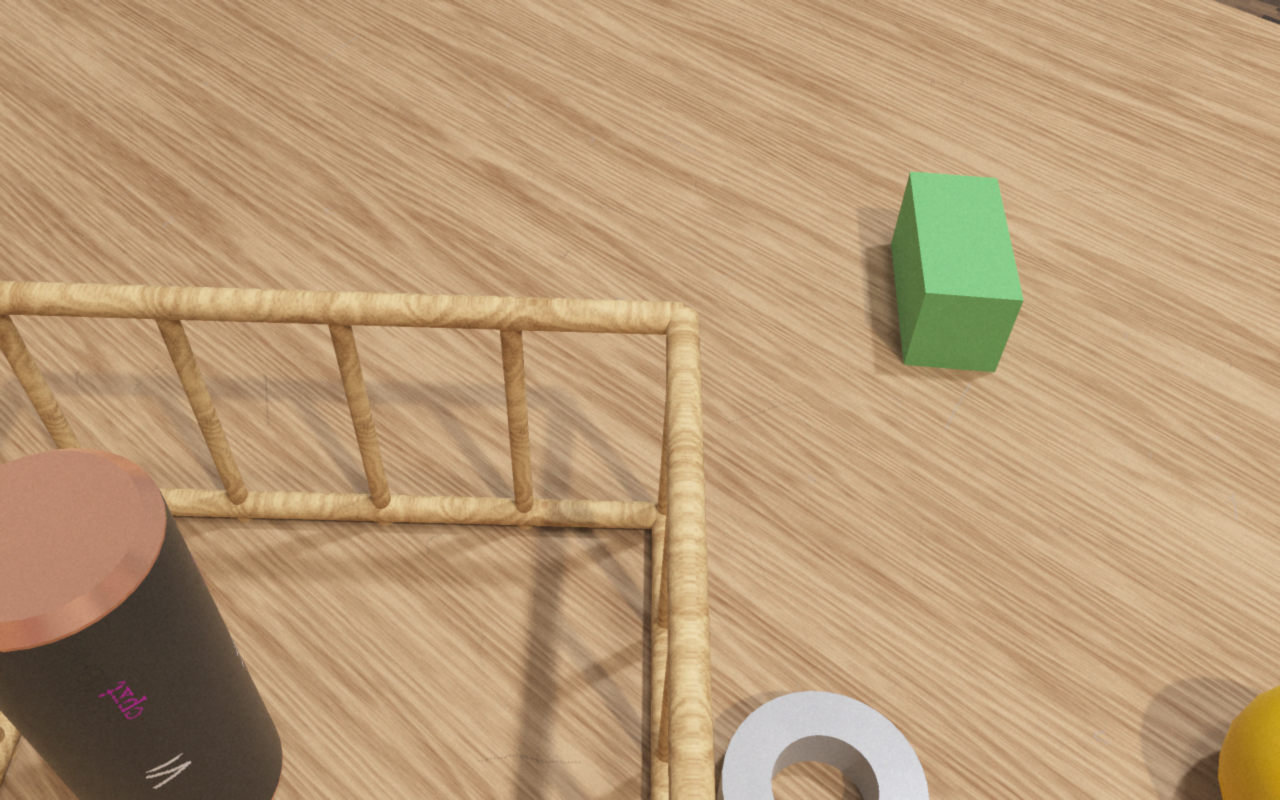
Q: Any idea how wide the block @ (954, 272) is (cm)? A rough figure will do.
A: 5
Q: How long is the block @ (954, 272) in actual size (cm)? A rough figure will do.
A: 9
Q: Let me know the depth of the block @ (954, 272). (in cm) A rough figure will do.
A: 45
